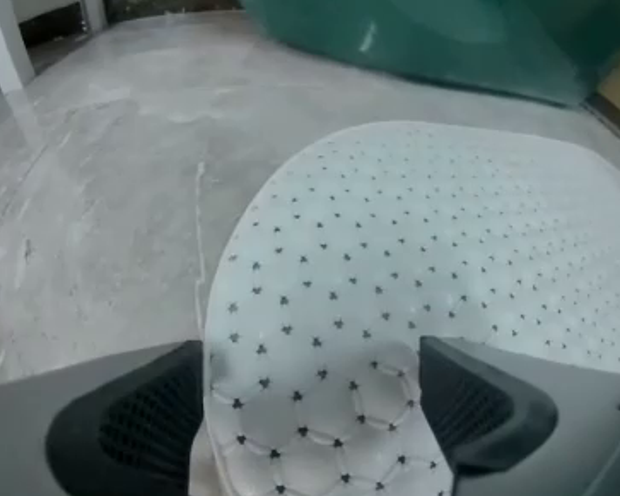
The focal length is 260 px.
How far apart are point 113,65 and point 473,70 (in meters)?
0.54

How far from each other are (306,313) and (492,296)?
108mm

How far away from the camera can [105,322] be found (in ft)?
0.35

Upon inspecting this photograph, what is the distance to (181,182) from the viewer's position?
6.24 inches

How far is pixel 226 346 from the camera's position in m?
0.11

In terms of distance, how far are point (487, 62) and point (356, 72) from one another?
0.631 ft

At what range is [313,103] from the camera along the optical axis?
0.758 feet

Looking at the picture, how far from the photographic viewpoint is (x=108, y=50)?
32.8 centimetres

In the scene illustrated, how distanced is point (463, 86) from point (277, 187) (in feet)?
1.18

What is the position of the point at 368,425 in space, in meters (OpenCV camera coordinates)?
(0.024, 0.075, 0.097)

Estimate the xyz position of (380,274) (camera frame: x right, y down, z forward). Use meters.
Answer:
(0.037, 0.014, 0.134)

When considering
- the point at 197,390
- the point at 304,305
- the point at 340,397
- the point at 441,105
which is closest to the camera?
the point at 197,390

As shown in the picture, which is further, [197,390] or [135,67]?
[135,67]

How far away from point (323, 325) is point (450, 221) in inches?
4.32

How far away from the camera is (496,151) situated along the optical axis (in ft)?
0.71

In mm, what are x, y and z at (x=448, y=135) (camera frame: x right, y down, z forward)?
(137, -109, 220)

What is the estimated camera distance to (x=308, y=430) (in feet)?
0.31

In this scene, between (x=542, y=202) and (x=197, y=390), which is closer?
(x=197, y=390)

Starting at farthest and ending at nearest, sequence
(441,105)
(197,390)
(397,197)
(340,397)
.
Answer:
1. (441,105)
2. (397,197)
3. (340,397)
4. (197,390)

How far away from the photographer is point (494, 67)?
26.8 centimetres

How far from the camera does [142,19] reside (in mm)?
471

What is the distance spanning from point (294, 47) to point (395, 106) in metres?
0.21

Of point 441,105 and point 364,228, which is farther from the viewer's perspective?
point 441,105
